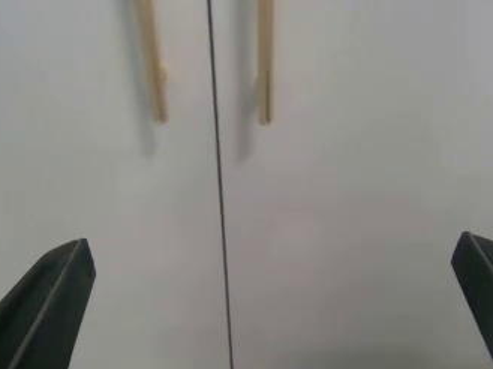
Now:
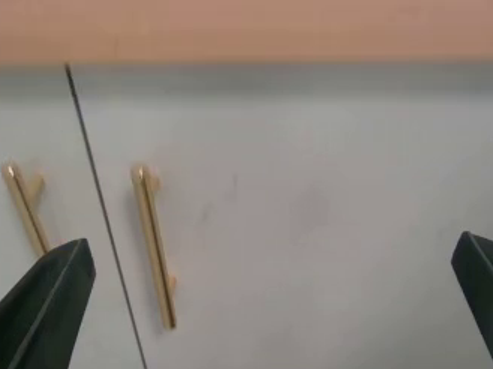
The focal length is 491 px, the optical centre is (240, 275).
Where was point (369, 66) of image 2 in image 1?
out of view
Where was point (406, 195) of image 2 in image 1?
out of view
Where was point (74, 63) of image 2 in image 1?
out of view
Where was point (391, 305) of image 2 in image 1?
out of view
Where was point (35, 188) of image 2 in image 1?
out of view
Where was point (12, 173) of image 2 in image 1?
out of view
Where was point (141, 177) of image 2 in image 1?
out of view
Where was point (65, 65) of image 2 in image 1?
out of view
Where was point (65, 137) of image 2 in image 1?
out of view
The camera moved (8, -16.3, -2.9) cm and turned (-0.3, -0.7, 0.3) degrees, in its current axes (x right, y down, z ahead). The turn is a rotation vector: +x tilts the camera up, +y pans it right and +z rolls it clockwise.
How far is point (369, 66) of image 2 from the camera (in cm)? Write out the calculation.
In image 1: out of view, so can't triangulate
Depth ~ 26.3 cm
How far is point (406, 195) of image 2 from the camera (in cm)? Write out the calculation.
In image 1: out of view, so can't triangulate
Depth ~ 32.6 cm
